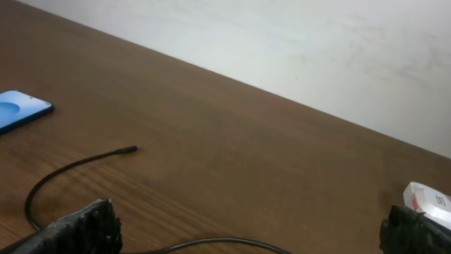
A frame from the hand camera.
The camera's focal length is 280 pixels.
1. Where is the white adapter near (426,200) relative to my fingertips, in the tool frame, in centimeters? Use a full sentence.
The gripper should go 20.3 cm right, 16.2 cm down and 19.0 cm forward.
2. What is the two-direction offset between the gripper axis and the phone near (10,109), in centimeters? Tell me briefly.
Move 32.3 cm left and 7.9 cm down.
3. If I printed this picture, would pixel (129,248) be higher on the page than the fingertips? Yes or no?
No.
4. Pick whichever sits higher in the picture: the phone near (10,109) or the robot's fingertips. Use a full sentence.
In the picture, the phone near (10,109) appears higher than the robot's fingertips.
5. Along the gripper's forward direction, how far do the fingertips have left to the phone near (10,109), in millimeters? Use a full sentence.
The approach-axis offset between the TCP and the phone near (10,109) is 265 mm.
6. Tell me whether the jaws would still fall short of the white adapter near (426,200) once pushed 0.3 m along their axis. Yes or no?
no
